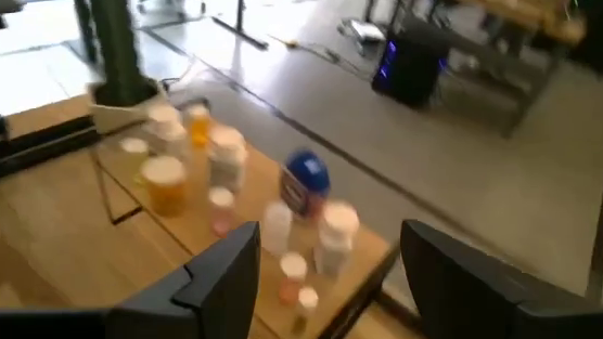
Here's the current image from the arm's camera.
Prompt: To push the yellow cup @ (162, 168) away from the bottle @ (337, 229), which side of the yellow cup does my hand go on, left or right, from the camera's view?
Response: Right

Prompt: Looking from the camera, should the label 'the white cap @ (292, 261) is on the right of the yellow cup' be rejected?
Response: No

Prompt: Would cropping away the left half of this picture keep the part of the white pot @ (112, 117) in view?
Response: No

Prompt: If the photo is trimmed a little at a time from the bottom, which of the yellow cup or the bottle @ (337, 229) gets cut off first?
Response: The bottle

